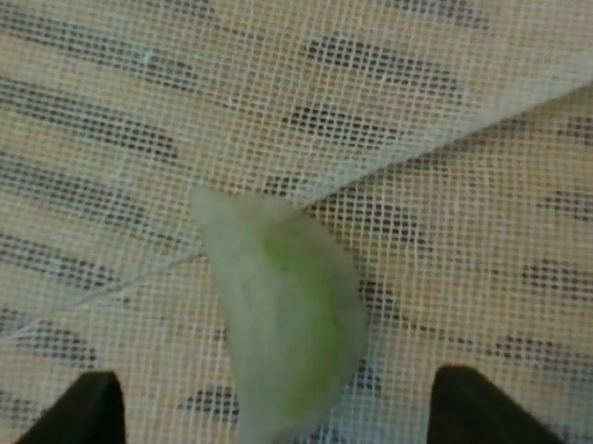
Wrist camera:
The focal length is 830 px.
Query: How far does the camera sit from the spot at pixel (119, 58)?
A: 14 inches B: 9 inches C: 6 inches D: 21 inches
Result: C: 6 inches
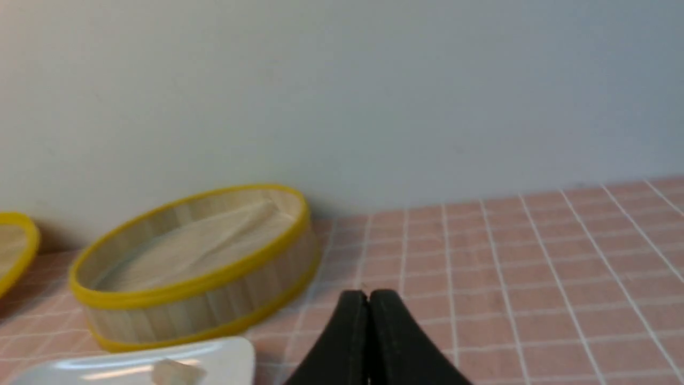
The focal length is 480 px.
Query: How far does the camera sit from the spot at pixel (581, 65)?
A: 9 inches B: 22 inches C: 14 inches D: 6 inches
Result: B: 22 inches
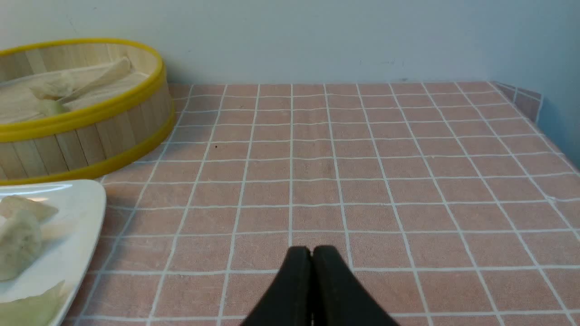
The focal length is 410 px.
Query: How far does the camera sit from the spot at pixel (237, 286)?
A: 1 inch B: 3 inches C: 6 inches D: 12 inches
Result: D: 12 inches
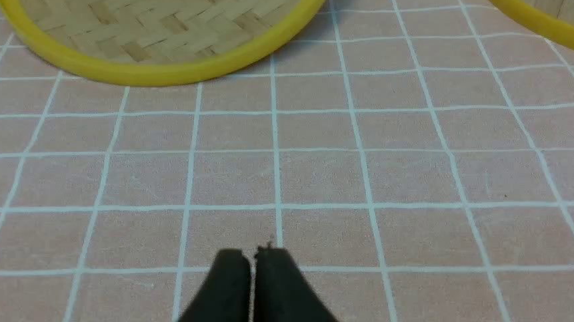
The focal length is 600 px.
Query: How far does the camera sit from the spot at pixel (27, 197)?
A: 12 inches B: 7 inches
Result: A: 12 inches
